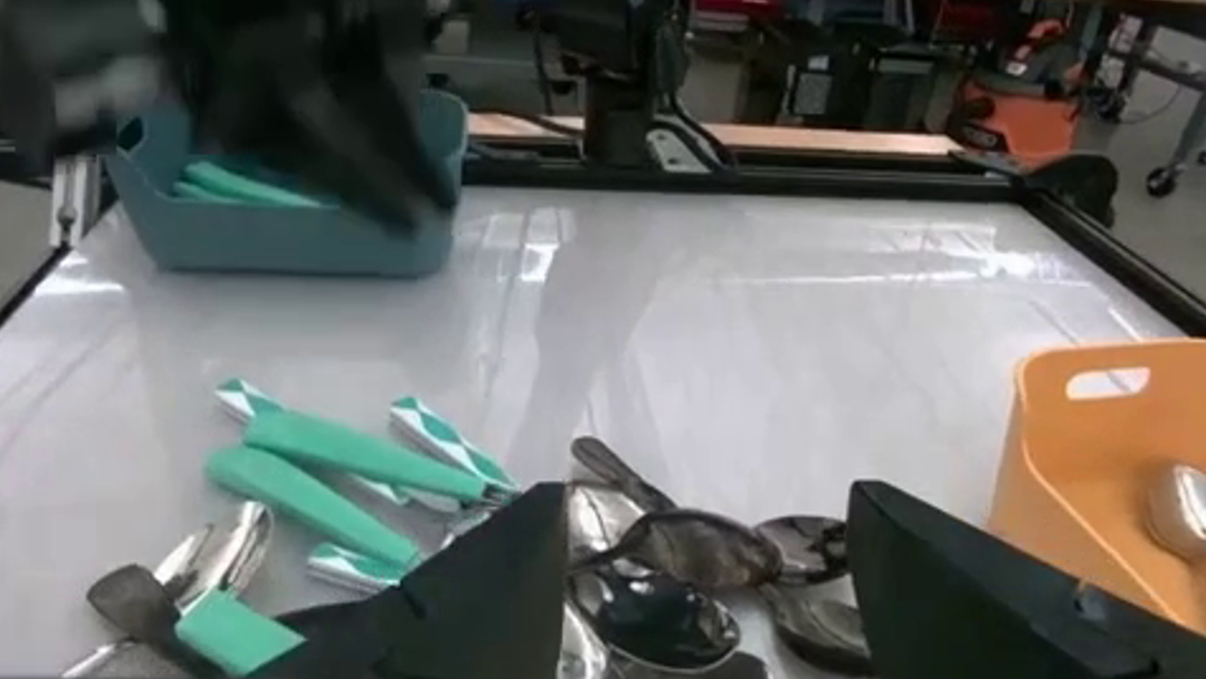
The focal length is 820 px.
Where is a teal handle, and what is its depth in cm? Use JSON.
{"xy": [315, 442], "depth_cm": 34.9}
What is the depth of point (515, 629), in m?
0.076
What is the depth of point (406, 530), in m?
0.330
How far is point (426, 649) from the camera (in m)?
0.062
